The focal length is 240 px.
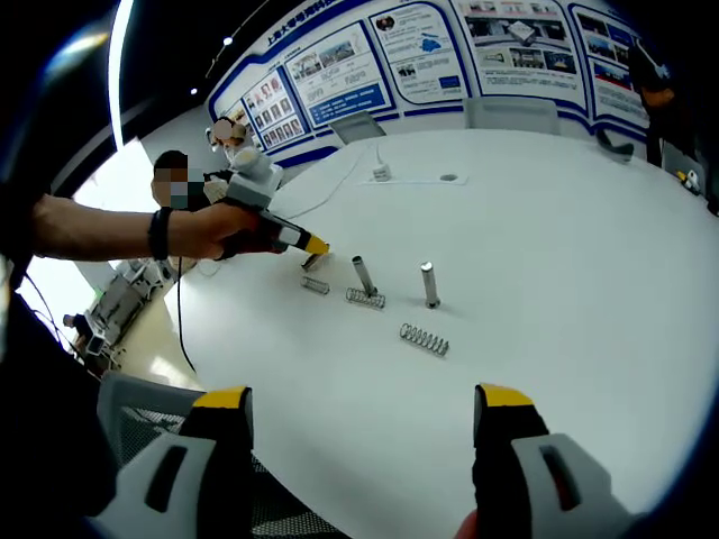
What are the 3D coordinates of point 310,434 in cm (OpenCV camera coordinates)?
(-5.2, 15.0, 18.9)

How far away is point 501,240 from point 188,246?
1.334 ft

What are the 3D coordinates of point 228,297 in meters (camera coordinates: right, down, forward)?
(-0.269, 0.037, 0.415)

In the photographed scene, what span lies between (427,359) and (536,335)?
0.12 m

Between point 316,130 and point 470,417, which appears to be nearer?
point 470,417

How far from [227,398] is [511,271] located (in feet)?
0.98

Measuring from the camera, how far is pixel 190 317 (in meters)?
0.42

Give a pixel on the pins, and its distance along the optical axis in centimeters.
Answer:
[364,276], 27.5 centimeters

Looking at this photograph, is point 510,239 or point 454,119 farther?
point 454,119

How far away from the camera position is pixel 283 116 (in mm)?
2516

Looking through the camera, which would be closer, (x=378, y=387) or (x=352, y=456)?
(x=352, y=456)

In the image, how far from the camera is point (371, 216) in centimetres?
44.7

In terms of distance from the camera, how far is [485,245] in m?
0.29

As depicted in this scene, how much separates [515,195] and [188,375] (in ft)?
7.07

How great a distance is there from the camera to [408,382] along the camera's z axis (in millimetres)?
202

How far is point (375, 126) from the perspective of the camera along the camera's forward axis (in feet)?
5.11

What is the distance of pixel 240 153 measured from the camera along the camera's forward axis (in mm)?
238

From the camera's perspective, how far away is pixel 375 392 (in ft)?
0.67
